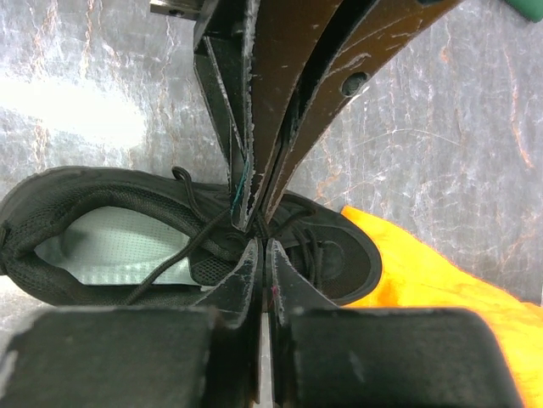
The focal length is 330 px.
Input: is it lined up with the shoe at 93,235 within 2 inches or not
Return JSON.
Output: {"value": false}
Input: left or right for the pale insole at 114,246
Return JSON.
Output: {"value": "left"}
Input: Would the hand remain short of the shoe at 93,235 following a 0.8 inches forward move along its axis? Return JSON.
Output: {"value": true}
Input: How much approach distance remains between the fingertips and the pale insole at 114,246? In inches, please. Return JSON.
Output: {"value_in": 1.4}
